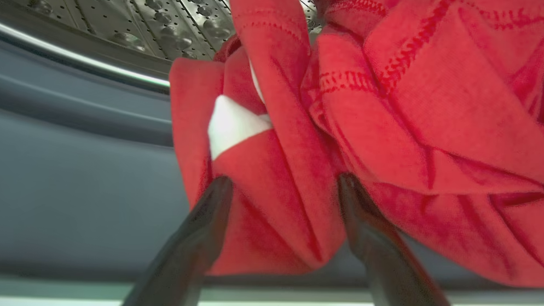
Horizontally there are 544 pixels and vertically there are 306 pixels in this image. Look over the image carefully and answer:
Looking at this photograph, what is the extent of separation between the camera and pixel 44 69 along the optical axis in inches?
4.57

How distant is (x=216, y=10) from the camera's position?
0.280 m

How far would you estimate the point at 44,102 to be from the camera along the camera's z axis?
11.5 cm

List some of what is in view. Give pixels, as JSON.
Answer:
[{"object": "clothes", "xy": [436, 109]}, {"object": "grey gasket", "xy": [53, 162]}]

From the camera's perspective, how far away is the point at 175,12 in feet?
0.870

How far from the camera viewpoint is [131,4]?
0.813ft
